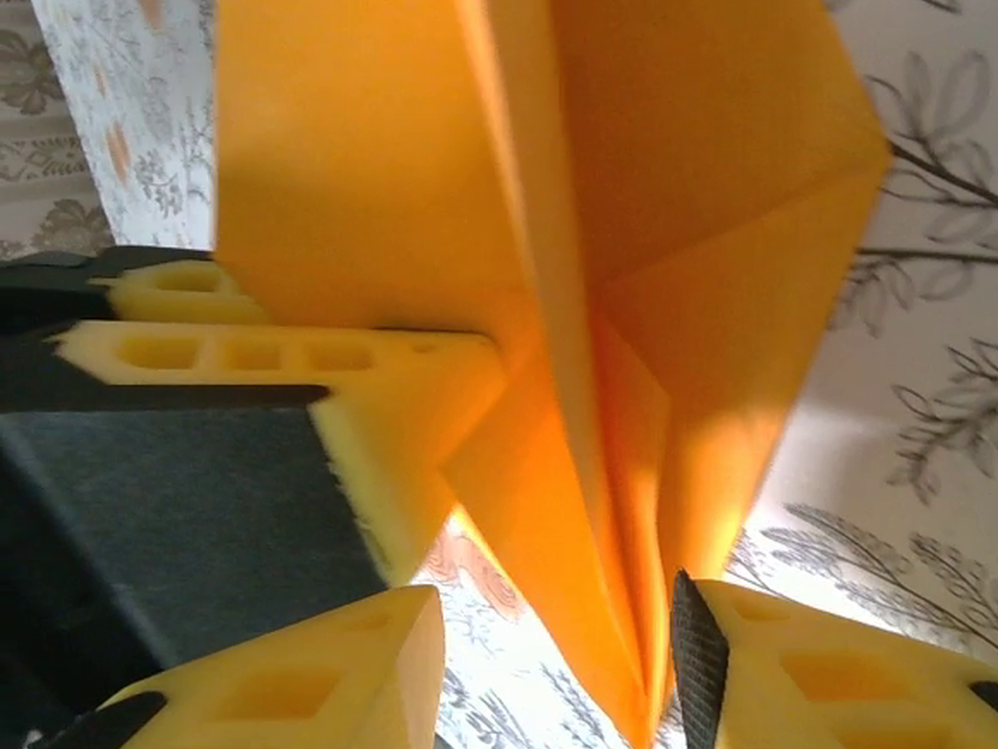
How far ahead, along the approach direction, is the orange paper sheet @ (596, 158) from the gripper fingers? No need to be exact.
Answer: 3 cm
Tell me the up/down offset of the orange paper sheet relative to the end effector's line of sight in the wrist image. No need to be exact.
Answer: up: 6 cm
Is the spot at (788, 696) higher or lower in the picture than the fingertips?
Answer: lower
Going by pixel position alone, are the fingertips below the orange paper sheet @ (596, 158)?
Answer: yes
